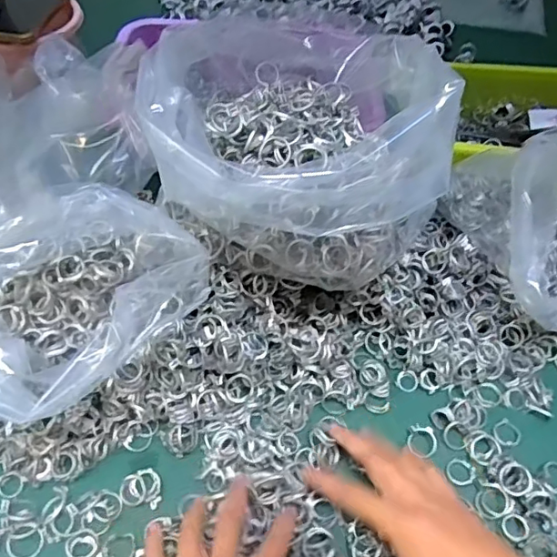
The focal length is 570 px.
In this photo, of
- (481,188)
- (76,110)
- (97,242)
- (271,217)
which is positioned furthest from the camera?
(76,110)

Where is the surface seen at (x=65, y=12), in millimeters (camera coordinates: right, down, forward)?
(-255, -318, 675)

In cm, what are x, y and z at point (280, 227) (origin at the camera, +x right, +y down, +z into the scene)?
(0.1, -3.3, 36.8)

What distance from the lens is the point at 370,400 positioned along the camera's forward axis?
458 mm

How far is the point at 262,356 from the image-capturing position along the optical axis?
0.433 meters

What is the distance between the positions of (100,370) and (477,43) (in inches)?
31.49

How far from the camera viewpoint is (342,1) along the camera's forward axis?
0.790 meters

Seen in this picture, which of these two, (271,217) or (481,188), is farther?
(481,188)

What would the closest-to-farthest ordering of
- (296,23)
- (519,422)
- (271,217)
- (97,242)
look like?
(271,217), (97,242), (519,422), (296,23)

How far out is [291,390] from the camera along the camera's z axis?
444 millimetres

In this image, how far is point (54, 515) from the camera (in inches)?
14.99

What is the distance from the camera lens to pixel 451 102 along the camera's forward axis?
332 millimetres

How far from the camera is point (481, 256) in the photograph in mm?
485

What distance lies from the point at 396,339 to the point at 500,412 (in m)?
0.100

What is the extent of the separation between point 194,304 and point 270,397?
0.320 ft

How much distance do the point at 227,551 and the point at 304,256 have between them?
0.188 m

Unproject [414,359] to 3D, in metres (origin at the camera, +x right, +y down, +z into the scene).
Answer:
(0.113, 0.068, 0.470)

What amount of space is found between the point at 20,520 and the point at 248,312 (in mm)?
213

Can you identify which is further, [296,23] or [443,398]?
[296,23]

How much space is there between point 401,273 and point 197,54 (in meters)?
0.237

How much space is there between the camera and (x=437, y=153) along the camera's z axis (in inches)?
13.64

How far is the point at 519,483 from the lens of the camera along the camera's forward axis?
412 millimetres

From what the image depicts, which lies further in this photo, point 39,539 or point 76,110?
point 76,110
